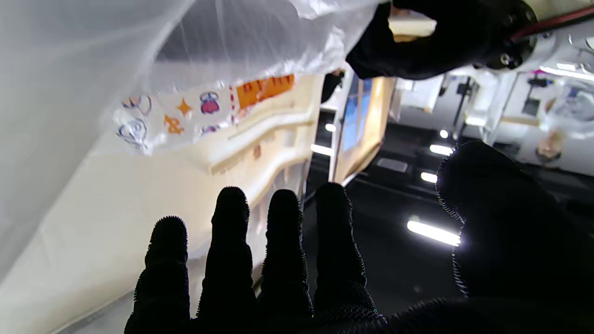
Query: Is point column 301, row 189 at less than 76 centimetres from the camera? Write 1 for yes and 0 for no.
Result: 0
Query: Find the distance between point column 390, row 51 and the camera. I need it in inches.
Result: 9.6 inches
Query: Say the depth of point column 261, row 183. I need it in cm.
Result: 83.5 centimetres
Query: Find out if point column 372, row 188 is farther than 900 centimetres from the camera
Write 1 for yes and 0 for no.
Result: 0
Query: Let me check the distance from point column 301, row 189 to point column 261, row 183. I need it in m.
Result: 0.422 metres
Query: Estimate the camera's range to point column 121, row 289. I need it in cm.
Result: 46.4 centimetres
